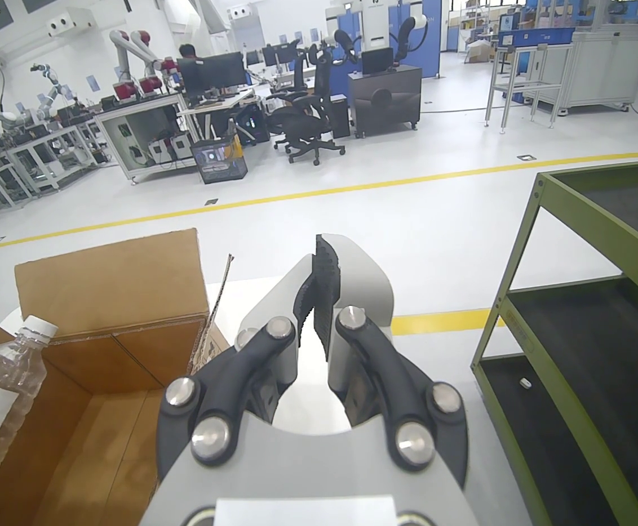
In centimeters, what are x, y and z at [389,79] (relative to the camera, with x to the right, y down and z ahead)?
(74.1, -196.3, 277.8)

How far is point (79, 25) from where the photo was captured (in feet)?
13.161

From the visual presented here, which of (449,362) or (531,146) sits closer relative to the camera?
(449,362)

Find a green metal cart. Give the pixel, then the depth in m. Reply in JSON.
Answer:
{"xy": [588, 335], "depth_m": 0.571}

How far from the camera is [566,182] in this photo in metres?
0.470

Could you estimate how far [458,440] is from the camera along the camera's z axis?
62 millimetres

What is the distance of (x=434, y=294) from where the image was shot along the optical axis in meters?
1.286

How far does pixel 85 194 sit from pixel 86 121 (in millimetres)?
1502

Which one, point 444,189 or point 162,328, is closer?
point 162,328

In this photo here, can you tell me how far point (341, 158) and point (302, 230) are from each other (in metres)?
1.286

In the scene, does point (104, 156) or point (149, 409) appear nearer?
point (149, 409)

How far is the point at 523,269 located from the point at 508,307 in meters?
0.838

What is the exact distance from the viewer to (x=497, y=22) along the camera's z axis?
494.1 cm

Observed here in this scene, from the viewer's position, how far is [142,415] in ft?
1.413

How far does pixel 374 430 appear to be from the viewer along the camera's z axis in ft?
0.209

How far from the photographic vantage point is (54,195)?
3702mm

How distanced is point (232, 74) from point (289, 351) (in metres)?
3.716

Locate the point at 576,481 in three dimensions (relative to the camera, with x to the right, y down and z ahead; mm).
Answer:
(643, 546, 605)
